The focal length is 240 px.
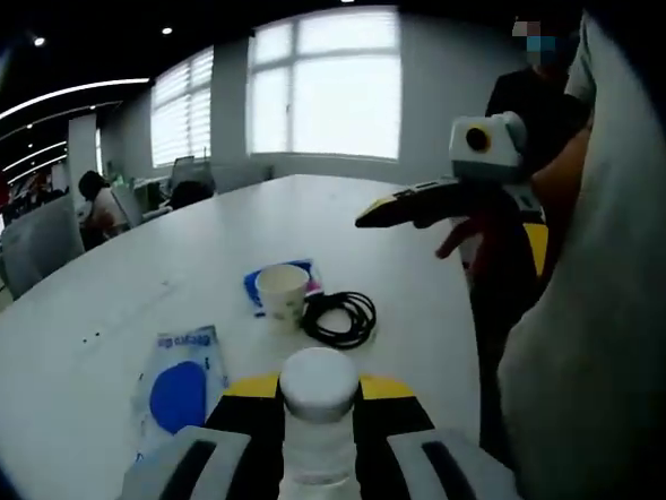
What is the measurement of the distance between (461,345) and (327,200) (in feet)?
2.68

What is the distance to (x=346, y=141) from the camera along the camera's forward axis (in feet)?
7.12

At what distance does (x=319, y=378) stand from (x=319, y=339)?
0.26 metres

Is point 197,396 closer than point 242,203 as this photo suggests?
Yes

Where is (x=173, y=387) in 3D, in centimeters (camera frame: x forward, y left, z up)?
(22.1, 20.6, -17.5)

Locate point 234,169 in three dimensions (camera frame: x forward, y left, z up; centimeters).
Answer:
(269.5, 121.9, 101.0)

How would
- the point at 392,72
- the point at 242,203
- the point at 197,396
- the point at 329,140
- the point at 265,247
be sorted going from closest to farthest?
the point at 197,396 → the point at 265,247 → the point at 242,203 → the point at 392,72 → the point at 329,140

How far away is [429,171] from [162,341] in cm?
213.6

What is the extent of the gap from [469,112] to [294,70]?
5.942 ft

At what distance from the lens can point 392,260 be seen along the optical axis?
551 millimetres

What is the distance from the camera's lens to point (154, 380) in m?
0.22

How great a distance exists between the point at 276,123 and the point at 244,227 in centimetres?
216.8

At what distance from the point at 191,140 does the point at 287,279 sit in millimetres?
3794

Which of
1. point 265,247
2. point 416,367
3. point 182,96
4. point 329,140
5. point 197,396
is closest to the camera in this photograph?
point 197,396

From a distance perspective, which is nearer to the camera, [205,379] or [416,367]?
[205,379]

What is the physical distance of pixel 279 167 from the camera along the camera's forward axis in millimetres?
2544

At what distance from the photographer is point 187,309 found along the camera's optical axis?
366 mm

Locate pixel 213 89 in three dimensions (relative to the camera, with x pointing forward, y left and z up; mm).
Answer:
(2462, 1642, 2217)

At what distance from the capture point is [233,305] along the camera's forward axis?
0.39 m

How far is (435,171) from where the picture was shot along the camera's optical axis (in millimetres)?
1883

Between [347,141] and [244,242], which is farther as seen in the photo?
[347,141]

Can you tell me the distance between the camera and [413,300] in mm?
415

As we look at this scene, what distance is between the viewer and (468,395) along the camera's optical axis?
0.23 m
